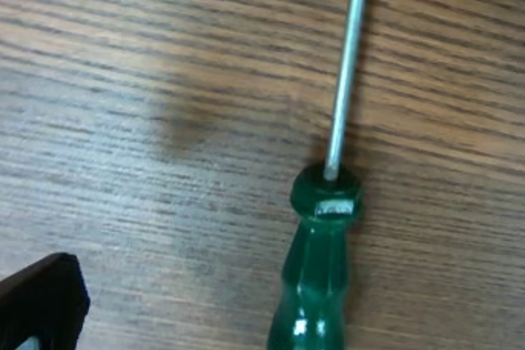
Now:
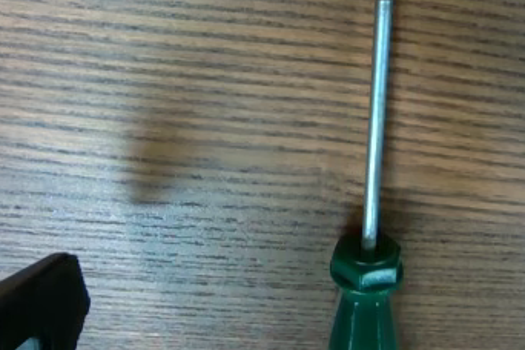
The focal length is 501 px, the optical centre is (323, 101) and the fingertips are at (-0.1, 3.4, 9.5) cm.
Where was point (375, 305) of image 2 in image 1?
[330, 234]
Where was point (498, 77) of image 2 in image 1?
[476, 21]
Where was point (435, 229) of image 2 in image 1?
[398, 171]
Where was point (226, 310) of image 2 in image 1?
[186, 231]
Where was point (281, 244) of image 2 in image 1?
[246, 170]
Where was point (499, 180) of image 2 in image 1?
[467, 128]
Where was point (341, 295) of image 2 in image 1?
[299, 223]
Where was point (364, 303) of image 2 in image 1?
[319, 231]
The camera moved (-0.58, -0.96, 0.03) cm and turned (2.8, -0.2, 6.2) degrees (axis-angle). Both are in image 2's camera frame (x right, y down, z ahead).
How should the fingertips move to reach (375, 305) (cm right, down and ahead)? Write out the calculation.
Same point in image 1: (330, 234)
Lens distortion: small
Corrected for the turn = (330, 234) rotated by (-2.8, 0.2, -6.2) degrees = (348, 259)
Shift in y = 259 - 305 = -46 px
Pixels from centre = 259 - 101 = 158 px
Depth = (focal length * move down - pixels from centre * move ahead) / shift = (501 * (-0.96) - 158 * 0.03) / (-46) = (-480.96 - 4.74) / (-46) = -485.7 / (-46) = 10.6 cm
Right of the camera = (x - centre x) * depth / focal length = (375 - 323) * 10.6 / 501 = 1.1 cm
Down from the camera = (y - centre y) * depth / focal length = (305 - 101) * 10.6 / 501 = 4.3 cm
From the fingertips = (right, down, depth) - fingertips = (1.1, 4.3, 10.6) - (-0.1, 3.4, 9.5) = (1.2, 0.9, 1.1) cm
Between the fingers? maybe
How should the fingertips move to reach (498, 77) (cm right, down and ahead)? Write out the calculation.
Same point in image 1: (476, 21)
Lens distortion: small
Corrected for the turn = (476, 21) rotated by (-2.8, 0.2, -6.2) degrees = (469, 30)
Shift in y = 30 - 77 = -47 px
Pixels from centre = 30 - 101 = -71 px
Depth = (focal length * move down - pixels from centre * move ahead) / shift = (501 * (-0.96) - (-71) * 0.03) / (-47) = (-480.96 - (-2.13)) / (-47) = -478.83 / (-47) = 10.2 cm
Right of the camera = (x - centre x) * depth / focal length = (498 - 323) * 10.2 / 501 = 3.6 cm
Down from the camera = (y - centre y) * depth / focal length = (77 - 101) * 10.2 / 501 = -0.5 cm
From the fingertips = (right, down, depth) - fingertips = (3.6, -0.5, 10.2) - (-0.1, 3.4, 9.5) = (3.7, -3.9, 0.7) cm
Between the fingers? no
